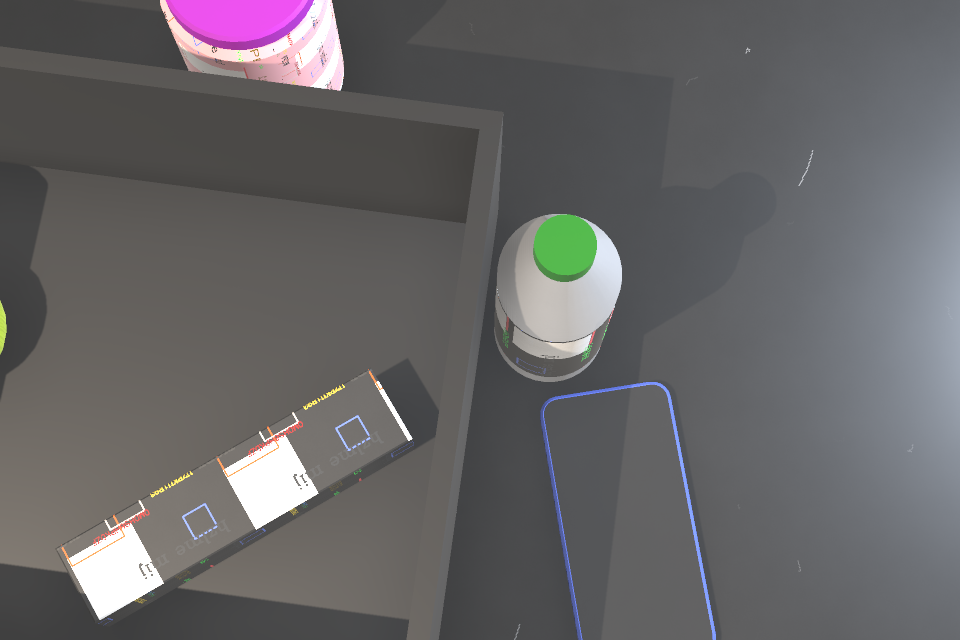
farther item, the surface at (805,300) vs the surface at (543,313): the surface at (805,300)
d(the surface at (183,639), the bottle located at (555,296)): 29 cm
estimated depth of the surface at (183,639): 94 cm
distance the box located at (235,499) to the surface at (805,300): 34 cm
depth reading for the surface at (639,439): 96 cm
far object the bottle located at (555,296) vs the surface at (803,134): the surface at (803,134)
the box located at (235,499) camera depth: 92 cm
camera depth of the surface at (167,378): 97 cm
